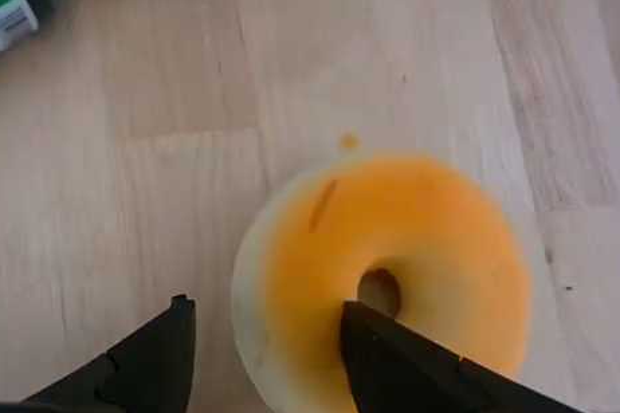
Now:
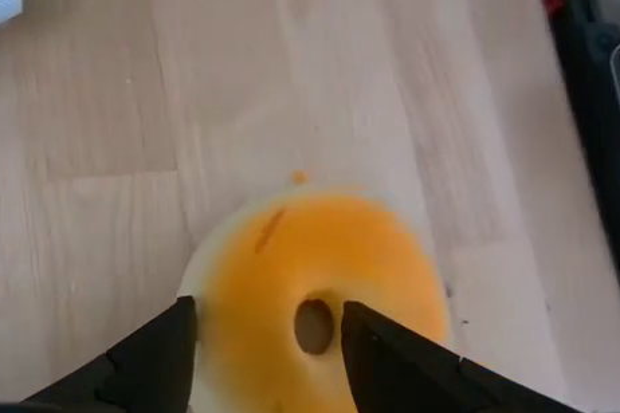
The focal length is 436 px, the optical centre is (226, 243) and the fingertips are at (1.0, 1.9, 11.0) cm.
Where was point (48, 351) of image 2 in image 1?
[135, 309]
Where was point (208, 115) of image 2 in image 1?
[287, 72]
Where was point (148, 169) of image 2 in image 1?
[228, 126]
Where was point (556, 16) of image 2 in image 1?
out of view
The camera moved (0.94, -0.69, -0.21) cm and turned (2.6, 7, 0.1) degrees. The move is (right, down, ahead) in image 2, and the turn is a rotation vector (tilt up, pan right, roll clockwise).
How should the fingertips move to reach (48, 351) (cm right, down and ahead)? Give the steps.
Same point in image 1: (135, 309)
Lens distortion: small
Corrected for the turn = (135, 309) rotated by (-2.6, -7, -0.1) degrees = (77, 332)
Parallax in x = 77 - 48 = 29 px
Pixels from centre = 77 - 226 = -149 px
Depth = (focal length * move right - pixels from centre * move ahead) / parallax = (436 * 0.94 - (-149) * (-0.21)) / 29 = (409.84 - 31.29) / 29 = 378.55 / 29 = 13.1 cm
Right of the camera = (x - centre x) * depth / focal length = (48 - 226) * 13.1 / 436 = -5.3 cm
Down from the camera = (y - centre y) * depth / focal length = (351 - 243) * 13.1 / 436 = 3.2 cm
From the fingertips = (right, down, depth) - fingertips = (-5.3, 3.2, 13.1) - (1.0, 1.9, 11.0) = (-6.3, 1.3, 2.1) cm
Between the fingers? no
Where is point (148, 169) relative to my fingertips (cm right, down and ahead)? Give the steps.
Same point in image 1: (228, 126)
Lens distortion: small
Corrected for the turn = (228, 126) rotated by (-2.6, -7, -0.1) degrees = (175, 146)
Parallax in x = 175 - 148 = 27 px
Pixels from centre = 175 - 226 = -51 px
Depth = (focal length * move right - pixels from centre * move ahead) / parallax = (436 * 0.94 - (-51) * (-0.21)) / 27 = (409.84 - 10.71) / 27 = 399.13 / 27 = 14.8 cm
Right of the camera = (x - centre x) * depth / focal length = (148 - 226) * 14.8 / 436 = -2.6 cm
Down from the camera = (y - centre y) * depth / focal length = (169 - 243) * 14.8 / 436 = -2.5 cm
From the fingertips = (right, down, depth) - fingertips = (-2.6, -2.5, 14.8) - (1.0, 1.9, 11.0) = (-3.6, -4.4, 3.8) cm
Between the fingers? no
